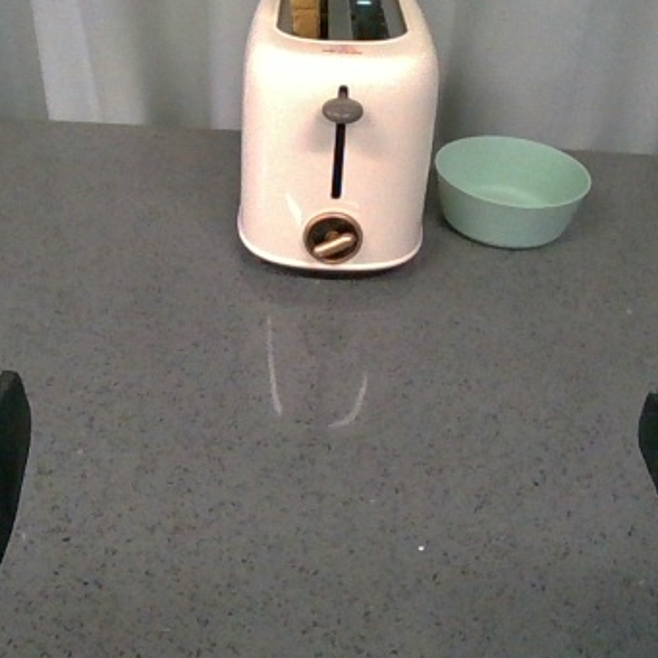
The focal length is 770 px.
Relative to the gripper, the cream toaster is on the right.
